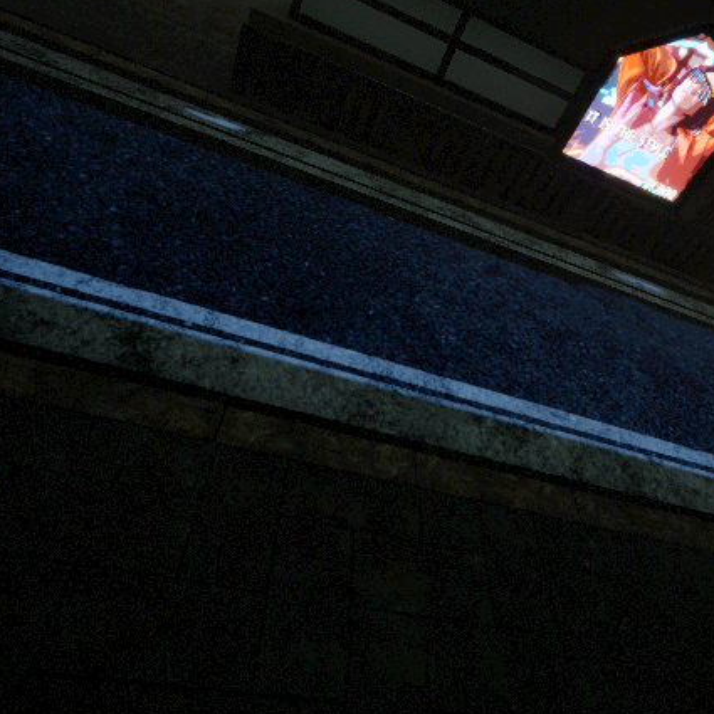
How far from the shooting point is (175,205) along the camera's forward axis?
4.72 metres

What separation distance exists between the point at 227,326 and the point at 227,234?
3.84ft

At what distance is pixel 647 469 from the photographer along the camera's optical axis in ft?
14.3

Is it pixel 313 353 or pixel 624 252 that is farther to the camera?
pixel 624 252

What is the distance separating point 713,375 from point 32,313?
22.1 ft

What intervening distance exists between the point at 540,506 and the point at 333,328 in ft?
6.59

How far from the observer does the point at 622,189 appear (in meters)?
7.30

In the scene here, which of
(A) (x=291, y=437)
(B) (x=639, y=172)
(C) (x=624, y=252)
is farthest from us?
(C) (x=624, y=252)

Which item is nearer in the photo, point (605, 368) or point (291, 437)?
point (291, 437)

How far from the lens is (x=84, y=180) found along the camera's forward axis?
14.9ft

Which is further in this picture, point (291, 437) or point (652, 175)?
point (652, 175)

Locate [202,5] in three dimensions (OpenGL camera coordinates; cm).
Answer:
(-256, 589, -903)

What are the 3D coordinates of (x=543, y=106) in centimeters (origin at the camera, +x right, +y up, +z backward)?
(258, 347, -705)

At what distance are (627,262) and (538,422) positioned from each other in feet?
15.5

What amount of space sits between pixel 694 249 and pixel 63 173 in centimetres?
842

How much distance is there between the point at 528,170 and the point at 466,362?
409 cm

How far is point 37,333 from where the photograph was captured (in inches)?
132

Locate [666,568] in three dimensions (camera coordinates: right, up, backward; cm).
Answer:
(217, -148, -363)

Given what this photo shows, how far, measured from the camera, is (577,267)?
691cm

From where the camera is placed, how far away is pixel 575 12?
5.98m

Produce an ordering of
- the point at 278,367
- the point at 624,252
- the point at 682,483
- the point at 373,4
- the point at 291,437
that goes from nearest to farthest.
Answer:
the point at 291,437
the point at 278,367
the point at 682,483
the point at 373,4
the point at 624,252

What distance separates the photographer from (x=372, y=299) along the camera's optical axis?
4.73 metres

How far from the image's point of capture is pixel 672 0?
5819 mm
